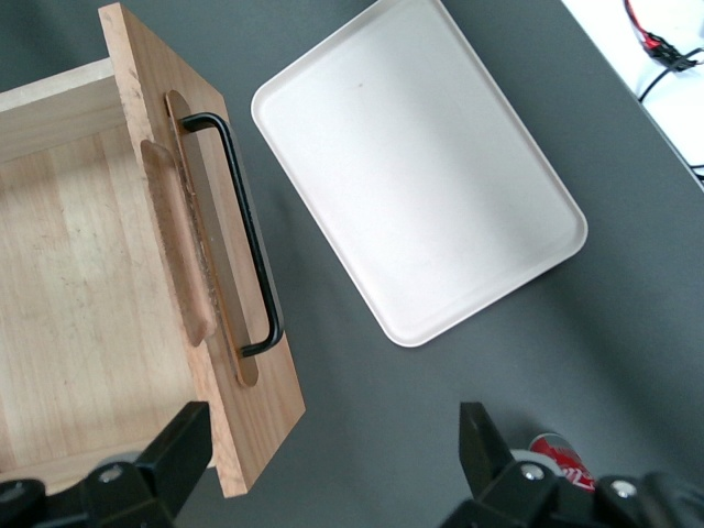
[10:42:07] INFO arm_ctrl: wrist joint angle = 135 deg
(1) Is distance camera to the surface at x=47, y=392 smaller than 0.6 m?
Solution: Yes.
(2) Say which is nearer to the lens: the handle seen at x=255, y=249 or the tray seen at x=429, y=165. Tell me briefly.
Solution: The handle, I think.
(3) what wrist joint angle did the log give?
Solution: the log gave a wrist joint angle of 135 deg.
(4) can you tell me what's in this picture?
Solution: it's a view from above of an open wooden drawer with a black handle, an empty white tray, a red can and some wires at the edge, with black gripper fingers along the bottom.
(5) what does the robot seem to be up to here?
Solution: it looks like it may be about to open or close a wooden drawer.
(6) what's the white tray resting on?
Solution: the white tray is on a dark grey surface.
